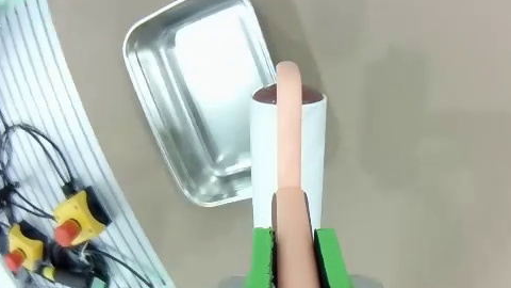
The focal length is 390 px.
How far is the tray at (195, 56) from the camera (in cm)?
34.9
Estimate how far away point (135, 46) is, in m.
0.326
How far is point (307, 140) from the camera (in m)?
0.195
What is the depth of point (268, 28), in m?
0.351
